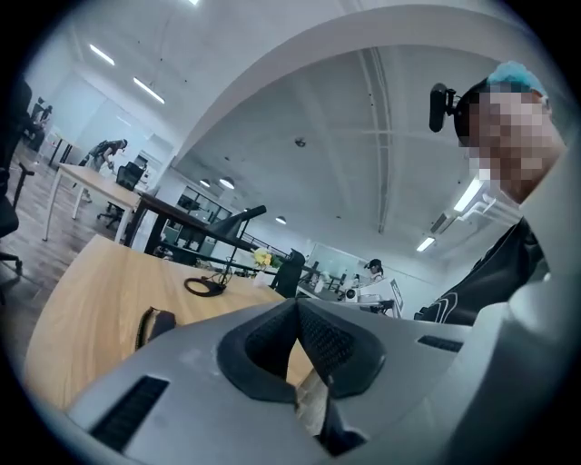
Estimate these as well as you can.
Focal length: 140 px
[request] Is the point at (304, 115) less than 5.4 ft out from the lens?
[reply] nope
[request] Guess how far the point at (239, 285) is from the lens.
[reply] 2.8 ft
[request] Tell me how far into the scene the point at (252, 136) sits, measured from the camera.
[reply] 10.3 ft
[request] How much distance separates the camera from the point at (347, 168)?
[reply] 10.1 ft
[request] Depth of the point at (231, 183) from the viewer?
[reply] 14.0 ft
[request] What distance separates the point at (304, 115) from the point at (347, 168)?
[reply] 5.2 ft
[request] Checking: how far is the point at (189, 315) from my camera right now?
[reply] 1.2 ft
